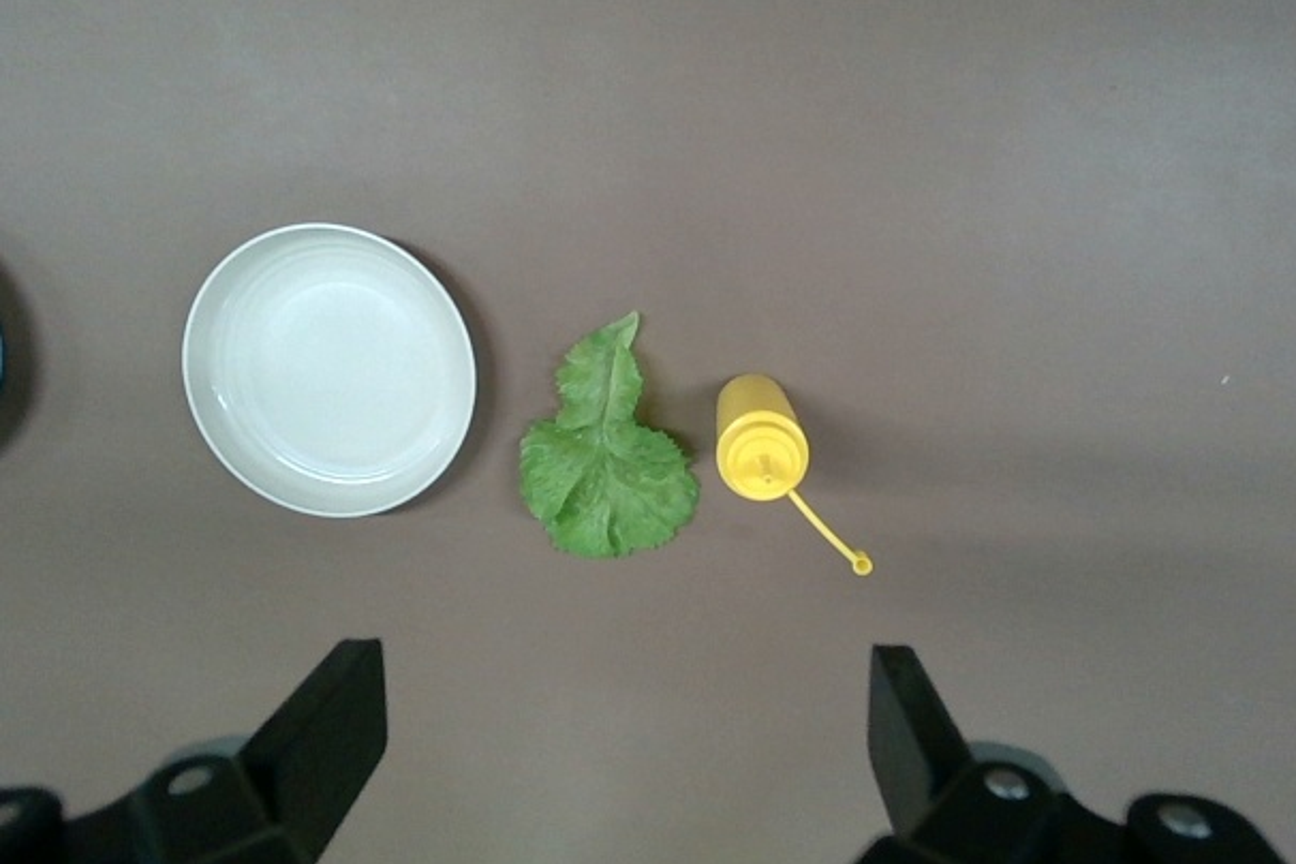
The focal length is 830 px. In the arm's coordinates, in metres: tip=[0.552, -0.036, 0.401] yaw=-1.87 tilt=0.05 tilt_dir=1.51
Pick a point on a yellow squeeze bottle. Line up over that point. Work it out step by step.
Yellow squeeze bottle: pixel (760, 439)
Going straight down, the gripper lands at: (694, 375)
Gap right in the image: about 0.037 m
Gap up in the image: about -0.013 m
Image right, in the arm's axes = (cos(yaw), sin(yaw)) = (cos(-1.87), sin(-1.87)) = (-0.295, -0.956)
Image up, in the arm's axes = (-sin(yaw), cos(yaw)) = (0.956, -0.295)
Move = gap right * image right + gap up * image up = 0.037 * (-0.295, -0.956) + (-0.013) * (0.956, -0.295) = (-0.023, -0.032) m
New position = tip + move = (0.552, -0.036) + (-0.023, -0.032) = (0.529, -0.068) m
Distance to move = sqrt((-0.023)^2 + (-0.032)^2) = 0.039 m
Already lined up (within 0.02 m)? 0.039 >= 0.02, so no
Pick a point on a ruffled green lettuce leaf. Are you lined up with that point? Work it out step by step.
Ruffled green lettuce leaf: pixel (606, 456)
Going straight down, the gripper lands at: (694, 375)
Gap right in the image: about -0.060 m
Gap up in the image: about -0.053 m
Image right, in the arm's axes = (cos(yaw), sin(yaw)) = (cos(-1.87), sin(-1.87)) = (-0.295, -0.956)
Image up, in the arm's axes = (-sin(yaw), cos(yaw)) = (0.956, -0.295)
Move = gap right * image right + gap up * image up = -0.060 * (-0.295, -0.956) + (-0.053) * (0.956, -0.295) = (-0.033, 0.073) m
New position = tip + move = (0.552, -0.036) + (-0.033, 0.073) = (0.519, 0.037) m
Distance to move = sqrt((-0.033)^2 + 0.073^2) = 0.080 m
Lined up (within 0.02 m)? 0.080 >= 0.02, so no
